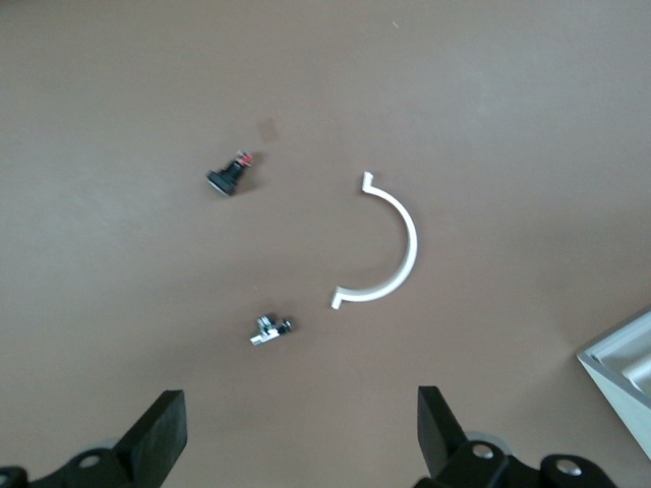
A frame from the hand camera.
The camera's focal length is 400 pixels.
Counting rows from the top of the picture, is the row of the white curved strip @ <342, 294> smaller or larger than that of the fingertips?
Smaller.
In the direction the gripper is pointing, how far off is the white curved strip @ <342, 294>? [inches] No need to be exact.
15 in.
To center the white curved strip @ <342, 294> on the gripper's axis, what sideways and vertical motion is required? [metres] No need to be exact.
Right by 0.03 m / down by 0.04 m.
